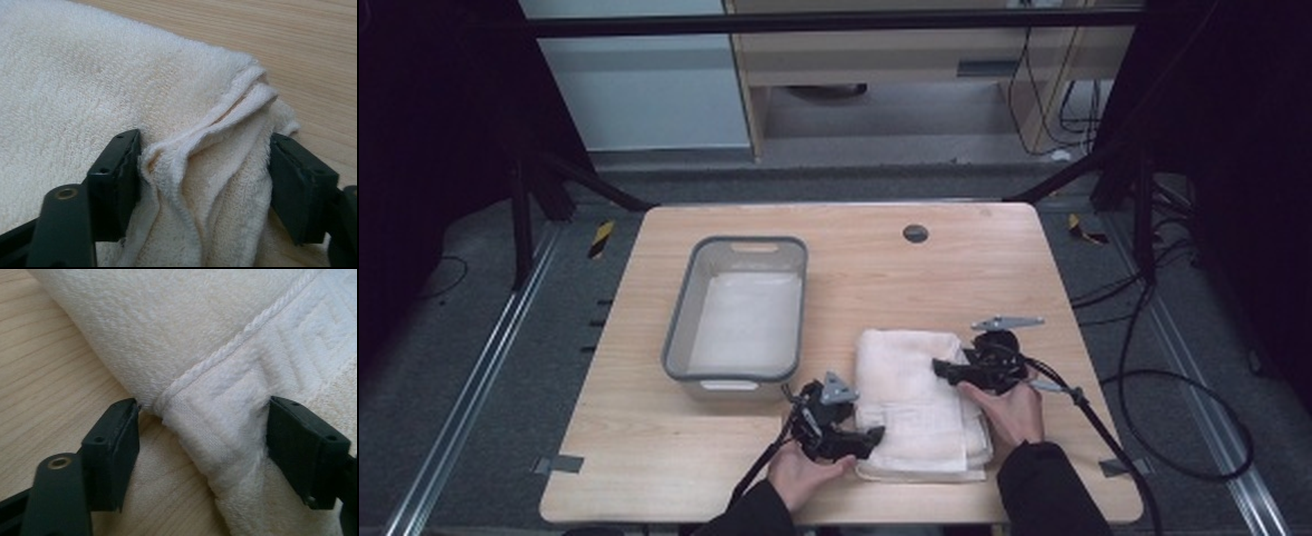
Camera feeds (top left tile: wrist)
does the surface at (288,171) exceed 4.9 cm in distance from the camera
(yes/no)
Yes
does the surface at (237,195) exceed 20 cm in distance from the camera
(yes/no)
No
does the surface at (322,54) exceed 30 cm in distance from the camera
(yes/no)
No
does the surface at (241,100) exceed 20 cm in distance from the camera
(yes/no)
No
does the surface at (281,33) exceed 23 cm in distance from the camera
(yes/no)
No
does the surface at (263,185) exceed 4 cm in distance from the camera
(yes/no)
Yes
